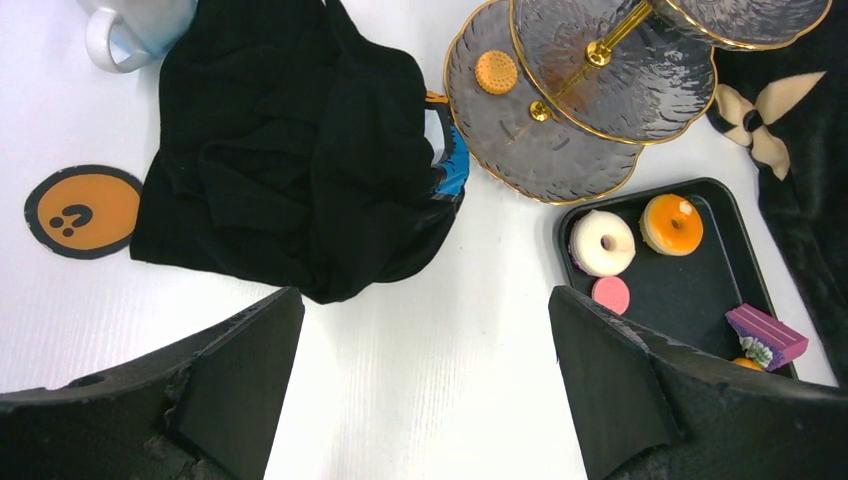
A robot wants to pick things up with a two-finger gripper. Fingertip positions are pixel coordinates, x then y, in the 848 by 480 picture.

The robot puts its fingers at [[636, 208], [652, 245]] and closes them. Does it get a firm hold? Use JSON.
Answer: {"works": false, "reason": "too_narrow"}

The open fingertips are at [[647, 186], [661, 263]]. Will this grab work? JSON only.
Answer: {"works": true}

